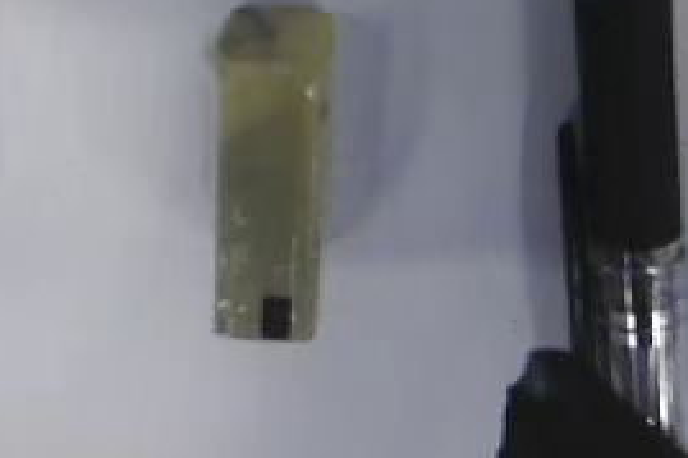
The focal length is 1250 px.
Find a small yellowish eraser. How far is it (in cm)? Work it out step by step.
Pixel: (272, 47)
Endpoints: (273, 339), (276, 9)
Apparent size = √((276 − 273)² + (339 − 9)²) = 330 px
Physical size ≈ 3.7 cm
Depth = focal length × physical size / apparent size = 1250 × 3.7 / 330 = 14.0 cm
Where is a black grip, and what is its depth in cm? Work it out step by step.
Pixel: (625, 24)
Endpoints: (582, 120), (676, 116)
Apparent size = √((676 − 582)² + (120 − 116)²) = 94 px
Physical size ≈ 1.0 cm
Depth = focal length × physical size / apparent size = 1250 × 1.0 / 94 = 13.3 cm
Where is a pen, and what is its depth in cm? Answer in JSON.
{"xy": [620, 149], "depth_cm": 14.0}
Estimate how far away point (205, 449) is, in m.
0.169
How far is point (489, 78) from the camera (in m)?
0.146
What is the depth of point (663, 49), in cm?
13.7
